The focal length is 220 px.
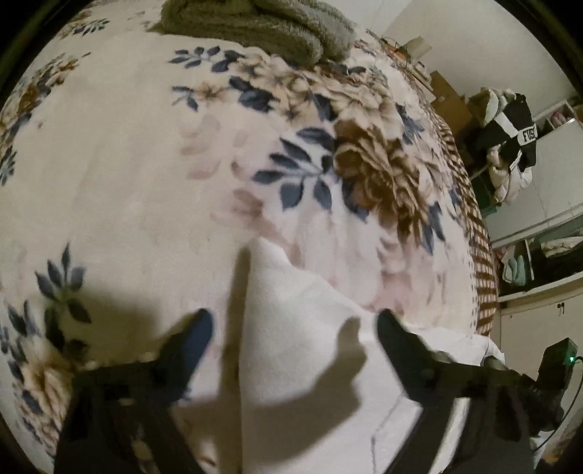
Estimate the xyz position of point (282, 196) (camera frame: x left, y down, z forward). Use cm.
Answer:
(0.8, -3.6, 15.5)

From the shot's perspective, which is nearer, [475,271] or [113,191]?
[113,191]

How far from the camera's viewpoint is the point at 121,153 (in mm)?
109

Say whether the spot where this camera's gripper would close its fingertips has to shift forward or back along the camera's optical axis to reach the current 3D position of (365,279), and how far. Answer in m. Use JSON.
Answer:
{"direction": "forward", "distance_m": 0.039}

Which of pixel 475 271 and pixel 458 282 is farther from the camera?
pixel 475 271

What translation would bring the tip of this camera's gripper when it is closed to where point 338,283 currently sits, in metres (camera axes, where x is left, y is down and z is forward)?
(-0.032, -0.009, 0.027)

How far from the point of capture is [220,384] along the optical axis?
0.110 m

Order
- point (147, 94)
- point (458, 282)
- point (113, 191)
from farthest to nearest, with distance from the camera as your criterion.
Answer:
point (458, 282) → point (147, 94) → point (113, 191)

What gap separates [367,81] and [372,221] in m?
0.291

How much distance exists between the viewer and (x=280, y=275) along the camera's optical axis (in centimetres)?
12.9

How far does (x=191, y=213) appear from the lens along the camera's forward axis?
126 mm

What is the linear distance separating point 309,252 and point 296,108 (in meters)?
0.143

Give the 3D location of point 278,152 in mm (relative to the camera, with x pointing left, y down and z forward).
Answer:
(12, -75, 165)

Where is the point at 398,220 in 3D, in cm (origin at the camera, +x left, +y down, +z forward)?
(-10.4, -2.8, 20.5)

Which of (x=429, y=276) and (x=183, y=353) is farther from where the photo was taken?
(x=429, y=276)

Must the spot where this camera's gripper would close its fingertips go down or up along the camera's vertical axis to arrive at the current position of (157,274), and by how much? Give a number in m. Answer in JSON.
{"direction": "up", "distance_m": 0.020}

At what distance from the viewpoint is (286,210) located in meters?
0.154

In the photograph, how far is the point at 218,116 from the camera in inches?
5.86

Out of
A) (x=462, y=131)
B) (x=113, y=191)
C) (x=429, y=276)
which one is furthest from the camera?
(x=462, y=131)

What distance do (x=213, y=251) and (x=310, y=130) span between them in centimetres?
14.1

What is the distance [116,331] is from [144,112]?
0.155 meters

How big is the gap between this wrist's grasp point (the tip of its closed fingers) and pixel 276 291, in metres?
0.015

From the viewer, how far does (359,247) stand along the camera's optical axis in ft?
0.570

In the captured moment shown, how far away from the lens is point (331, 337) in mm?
136

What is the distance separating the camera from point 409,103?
1.175 feet

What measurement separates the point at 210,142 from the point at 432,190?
0.281 metres

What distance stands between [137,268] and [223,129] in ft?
0.382
